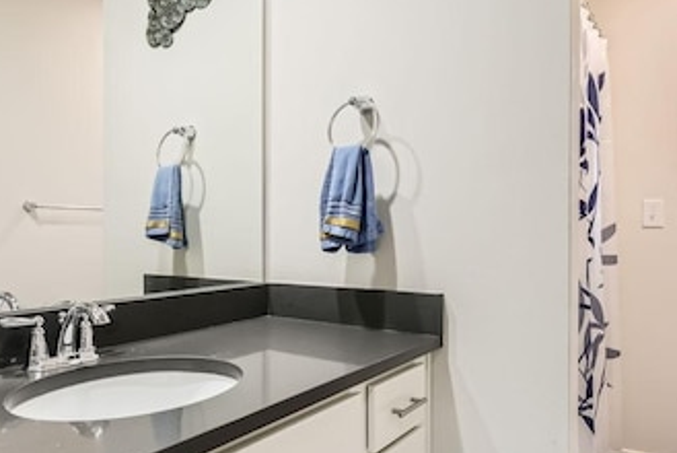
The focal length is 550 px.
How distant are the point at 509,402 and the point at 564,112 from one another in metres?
0.67

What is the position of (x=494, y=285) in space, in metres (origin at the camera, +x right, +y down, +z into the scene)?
(0.36, 0.14, 1.36)

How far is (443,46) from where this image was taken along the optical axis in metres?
1.42

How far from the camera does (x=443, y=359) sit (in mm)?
1422

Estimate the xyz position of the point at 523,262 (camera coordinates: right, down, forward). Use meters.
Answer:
(0.42, 0.08, 1.33)

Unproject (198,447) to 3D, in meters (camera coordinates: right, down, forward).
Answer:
(-0.19, 0.29, 0.71)

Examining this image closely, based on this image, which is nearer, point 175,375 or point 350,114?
point 175,375

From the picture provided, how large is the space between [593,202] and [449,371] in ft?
2.67

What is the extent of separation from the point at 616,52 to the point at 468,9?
5.43 feet

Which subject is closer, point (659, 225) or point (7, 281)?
point (7, 281)

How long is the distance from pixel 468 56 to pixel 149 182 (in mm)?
890

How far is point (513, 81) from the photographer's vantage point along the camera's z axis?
134 centimetres

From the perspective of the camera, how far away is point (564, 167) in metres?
1.29

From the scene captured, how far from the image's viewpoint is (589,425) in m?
1.80

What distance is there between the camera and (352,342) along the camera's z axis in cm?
134

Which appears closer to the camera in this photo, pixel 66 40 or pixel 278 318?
pixel 66 40

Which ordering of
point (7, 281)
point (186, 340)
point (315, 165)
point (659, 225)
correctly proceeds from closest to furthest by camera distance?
point (7, 281)
point (186, 340)
point (315, 165)
point (659, 225)

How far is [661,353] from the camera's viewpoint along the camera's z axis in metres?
2.62

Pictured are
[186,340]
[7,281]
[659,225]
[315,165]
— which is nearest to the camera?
[7,281]

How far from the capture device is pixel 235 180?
1.67 m

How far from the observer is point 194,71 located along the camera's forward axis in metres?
1.63

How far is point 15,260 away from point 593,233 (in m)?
1.68

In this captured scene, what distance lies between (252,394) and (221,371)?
10.3 inches
